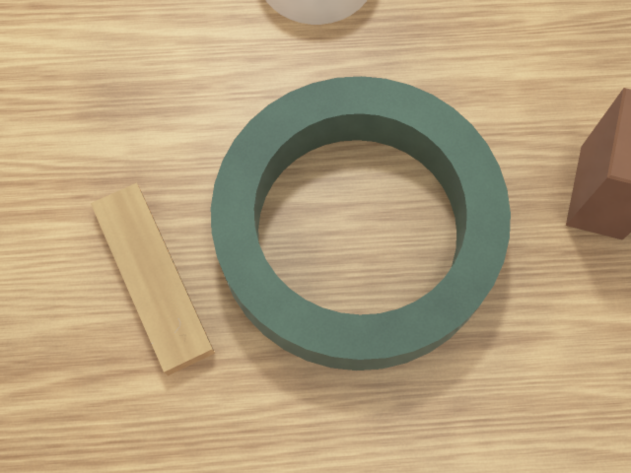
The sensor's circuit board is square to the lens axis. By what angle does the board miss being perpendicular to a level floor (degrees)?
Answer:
72
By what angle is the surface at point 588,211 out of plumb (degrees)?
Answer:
0
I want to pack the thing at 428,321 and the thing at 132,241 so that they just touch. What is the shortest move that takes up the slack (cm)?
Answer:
1.5
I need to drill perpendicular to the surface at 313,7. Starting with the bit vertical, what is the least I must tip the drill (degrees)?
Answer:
90
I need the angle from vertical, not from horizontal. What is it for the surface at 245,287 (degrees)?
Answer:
90
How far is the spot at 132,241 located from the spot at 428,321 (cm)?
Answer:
11.3
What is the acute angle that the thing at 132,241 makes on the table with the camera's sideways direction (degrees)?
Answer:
64
